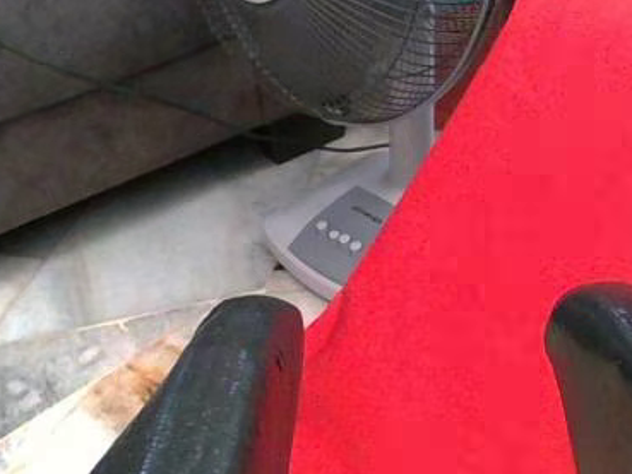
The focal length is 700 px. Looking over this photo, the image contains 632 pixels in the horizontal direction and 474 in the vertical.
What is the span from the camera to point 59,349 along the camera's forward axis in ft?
2.518

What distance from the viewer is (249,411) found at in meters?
0.068

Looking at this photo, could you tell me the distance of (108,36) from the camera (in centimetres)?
70.8

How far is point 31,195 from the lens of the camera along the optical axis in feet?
2.593

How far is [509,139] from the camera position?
31.8cm

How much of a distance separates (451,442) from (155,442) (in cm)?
27.0

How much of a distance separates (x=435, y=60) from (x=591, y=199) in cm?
28.9

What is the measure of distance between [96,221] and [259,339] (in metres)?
0.876

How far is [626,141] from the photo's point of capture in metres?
0.277

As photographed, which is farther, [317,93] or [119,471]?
[317,93]

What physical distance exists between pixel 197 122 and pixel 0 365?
0.343 meters

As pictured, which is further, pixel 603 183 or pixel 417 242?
pixel 417 242

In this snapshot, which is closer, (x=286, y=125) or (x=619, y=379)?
(x=619, y=379)

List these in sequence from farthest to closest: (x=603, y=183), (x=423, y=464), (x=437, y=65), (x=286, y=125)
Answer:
(x=286, y=125) → (x=437, y=65) → (x=423, y=464) → (x=603, y=183)

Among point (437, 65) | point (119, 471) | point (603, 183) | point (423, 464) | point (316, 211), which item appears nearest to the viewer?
point (119, 471)

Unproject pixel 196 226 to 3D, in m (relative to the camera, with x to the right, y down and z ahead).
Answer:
(-0.148, -0.011, 0.890)

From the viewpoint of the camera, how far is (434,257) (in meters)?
0.338

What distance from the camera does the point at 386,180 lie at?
0.828 m

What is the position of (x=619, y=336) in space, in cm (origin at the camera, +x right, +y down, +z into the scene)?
(3.7, 1.2, 8.0)

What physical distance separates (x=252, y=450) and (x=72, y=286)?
820 millimetres

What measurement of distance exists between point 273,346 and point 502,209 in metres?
0.248

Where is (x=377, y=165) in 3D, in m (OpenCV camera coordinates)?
(0.076, -0.086, 0.853)

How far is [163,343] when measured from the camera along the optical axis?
0.759 metres
